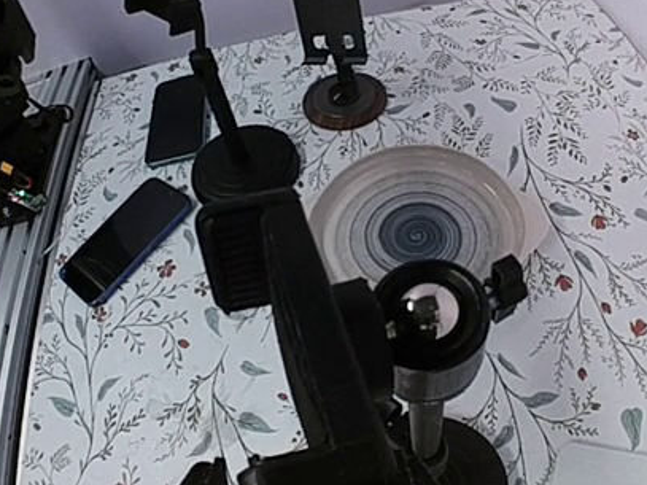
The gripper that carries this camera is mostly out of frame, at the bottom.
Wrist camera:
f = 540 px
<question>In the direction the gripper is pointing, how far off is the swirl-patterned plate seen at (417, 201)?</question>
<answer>Close to 36.8 centimeters.</answer>
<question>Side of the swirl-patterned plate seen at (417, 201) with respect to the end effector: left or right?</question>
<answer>The answer is right.</answer>
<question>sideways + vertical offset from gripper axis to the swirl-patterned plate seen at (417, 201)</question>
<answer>It's 10.7 centimeters to the right and 11.1 centimeters down in the gripper's frame.</answer>
